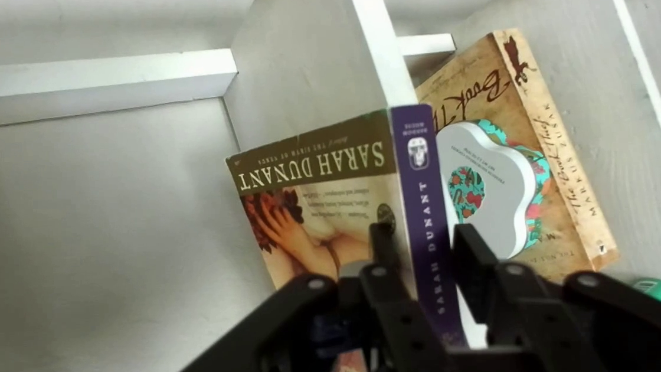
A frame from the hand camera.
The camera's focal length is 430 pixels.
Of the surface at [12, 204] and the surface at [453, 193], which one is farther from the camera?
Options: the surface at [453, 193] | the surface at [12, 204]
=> the surface at [453, 193]
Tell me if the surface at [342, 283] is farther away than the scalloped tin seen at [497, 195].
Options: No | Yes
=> No
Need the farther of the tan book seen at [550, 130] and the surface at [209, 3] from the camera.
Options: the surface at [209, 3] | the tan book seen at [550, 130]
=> the surface at [209, 3]
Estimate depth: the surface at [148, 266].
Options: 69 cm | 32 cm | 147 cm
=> 32 cm
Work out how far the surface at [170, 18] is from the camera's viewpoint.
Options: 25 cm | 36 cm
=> 36 cm
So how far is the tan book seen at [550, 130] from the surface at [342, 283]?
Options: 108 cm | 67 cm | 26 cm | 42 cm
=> 26 cm
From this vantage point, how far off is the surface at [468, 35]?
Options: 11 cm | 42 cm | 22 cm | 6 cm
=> 42 cm
